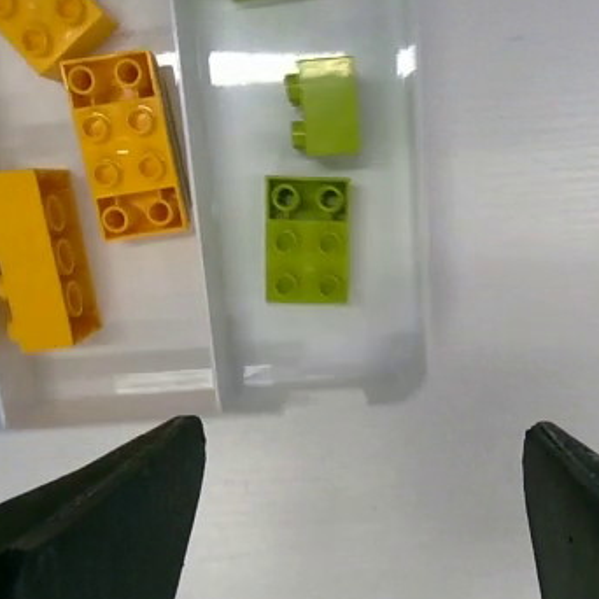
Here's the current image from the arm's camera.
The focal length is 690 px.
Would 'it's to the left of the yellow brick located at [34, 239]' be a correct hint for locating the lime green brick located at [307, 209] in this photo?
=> no
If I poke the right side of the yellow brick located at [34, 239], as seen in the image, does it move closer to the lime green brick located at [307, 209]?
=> no
